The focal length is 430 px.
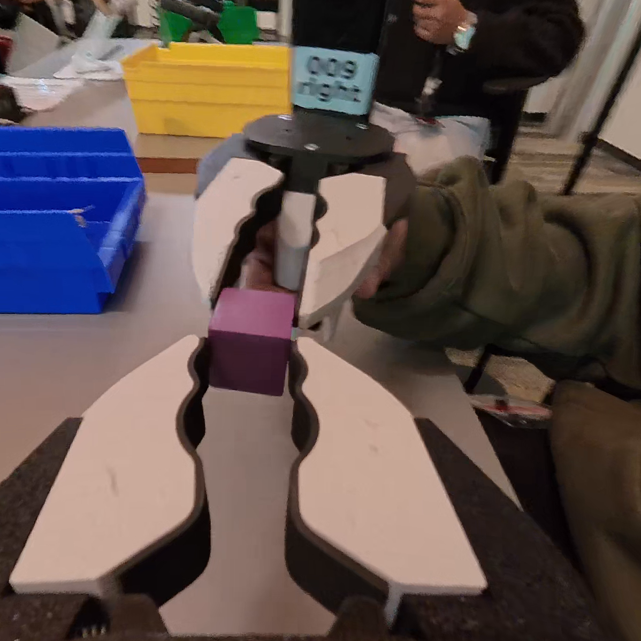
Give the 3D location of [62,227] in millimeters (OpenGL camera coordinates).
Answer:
(-197, 70, -311)

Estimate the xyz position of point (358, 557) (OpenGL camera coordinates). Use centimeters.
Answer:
(0.5, -3.6, -6.3)

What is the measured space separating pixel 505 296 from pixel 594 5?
4245 millimetres

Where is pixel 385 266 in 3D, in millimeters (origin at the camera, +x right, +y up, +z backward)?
(37, 30, -283)

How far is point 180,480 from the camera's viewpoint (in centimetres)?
7.2

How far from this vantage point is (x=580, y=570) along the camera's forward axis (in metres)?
0.274

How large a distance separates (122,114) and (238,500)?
84.7 centimetres

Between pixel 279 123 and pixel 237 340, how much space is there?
5.94 inches

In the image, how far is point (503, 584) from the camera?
0.063 m

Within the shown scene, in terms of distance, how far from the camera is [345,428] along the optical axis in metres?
0.090

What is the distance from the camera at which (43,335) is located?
345 millimetres

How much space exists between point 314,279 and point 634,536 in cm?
23.3

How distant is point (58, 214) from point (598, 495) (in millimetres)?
403

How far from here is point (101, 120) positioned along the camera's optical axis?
0.803 metres

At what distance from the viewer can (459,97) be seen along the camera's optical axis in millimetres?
1270

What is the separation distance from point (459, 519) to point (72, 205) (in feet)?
1.815

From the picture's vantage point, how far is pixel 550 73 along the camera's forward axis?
1.193 m

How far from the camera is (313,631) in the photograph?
199 millimetres
